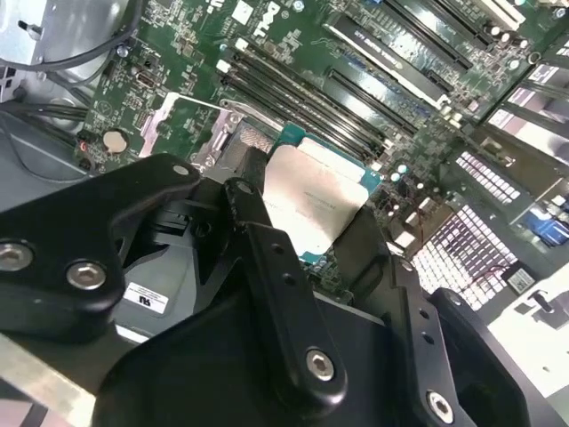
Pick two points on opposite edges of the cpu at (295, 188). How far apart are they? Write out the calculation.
True size ≈ 4.1 cm
Endpoints: (265, 170), (349, 221)
Apparent size = sqrt((349 - 265)^2 + (221 - 170)^2) = 98 px
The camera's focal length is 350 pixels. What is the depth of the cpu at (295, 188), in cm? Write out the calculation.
Distance = focal length * true size / apparent size = 350 * 4.1 / 98 = 14.6 cm
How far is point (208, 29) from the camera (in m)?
0.27
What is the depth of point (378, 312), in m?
0.10
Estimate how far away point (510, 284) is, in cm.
21.0
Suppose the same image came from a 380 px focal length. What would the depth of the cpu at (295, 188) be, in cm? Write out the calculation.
Distance = focal length * true size / apparent size = 380 * 4.1 / 98 = 15.9 cm
